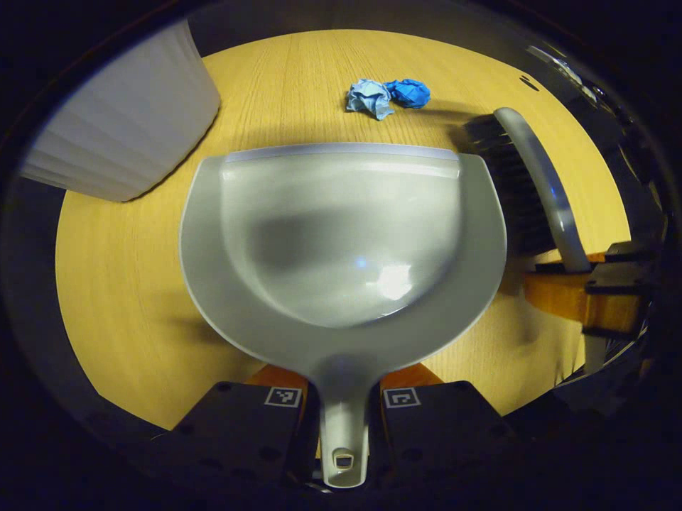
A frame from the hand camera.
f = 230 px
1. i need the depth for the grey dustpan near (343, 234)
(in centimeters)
It's about 13 cm away.
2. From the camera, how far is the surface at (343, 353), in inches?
4 in from the camera.
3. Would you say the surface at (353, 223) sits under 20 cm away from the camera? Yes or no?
Yes
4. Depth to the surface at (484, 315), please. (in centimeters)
The depth is 14 cm.
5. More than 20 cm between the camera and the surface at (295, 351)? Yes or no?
No
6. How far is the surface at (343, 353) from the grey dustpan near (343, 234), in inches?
My estimate is 3 in.
